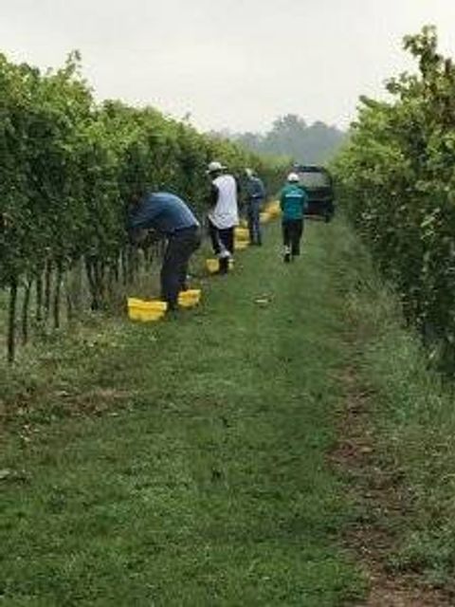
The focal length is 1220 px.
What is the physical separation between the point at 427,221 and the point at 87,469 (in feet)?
8.85

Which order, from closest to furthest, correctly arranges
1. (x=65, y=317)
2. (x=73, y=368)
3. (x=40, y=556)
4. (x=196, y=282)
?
(x=40, y=556) < (x=73, y=368) < (x=65, y=317) < (x=196, y=282)

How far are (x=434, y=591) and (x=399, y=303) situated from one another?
29.4 ft

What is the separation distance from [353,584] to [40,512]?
1.97 meters

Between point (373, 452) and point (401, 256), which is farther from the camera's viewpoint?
point (401, 256)

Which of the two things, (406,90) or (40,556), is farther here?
(406,90)

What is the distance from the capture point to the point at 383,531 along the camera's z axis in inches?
272

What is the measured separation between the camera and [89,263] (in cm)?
1534

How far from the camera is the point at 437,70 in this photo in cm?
752

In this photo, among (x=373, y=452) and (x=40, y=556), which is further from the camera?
(x=373, y=452)

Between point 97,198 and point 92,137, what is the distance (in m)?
1.01

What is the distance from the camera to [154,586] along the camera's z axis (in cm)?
582

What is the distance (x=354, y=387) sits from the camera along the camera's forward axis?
37.0ft

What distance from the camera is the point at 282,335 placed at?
1394 cm

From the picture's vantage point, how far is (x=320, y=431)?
9.23 meters

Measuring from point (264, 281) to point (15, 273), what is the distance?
940 centimetres

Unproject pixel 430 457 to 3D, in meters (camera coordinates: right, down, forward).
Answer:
(1.39, 1.05, 8.31)

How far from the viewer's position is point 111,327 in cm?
1396

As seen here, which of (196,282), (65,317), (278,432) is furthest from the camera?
(196,282)

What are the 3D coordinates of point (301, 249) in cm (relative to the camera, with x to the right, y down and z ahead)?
(176, -127, 2880)

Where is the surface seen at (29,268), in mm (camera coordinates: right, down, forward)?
(-1859, -326, 11469)

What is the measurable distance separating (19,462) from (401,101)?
4740 mm

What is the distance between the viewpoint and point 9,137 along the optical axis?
35.7ft
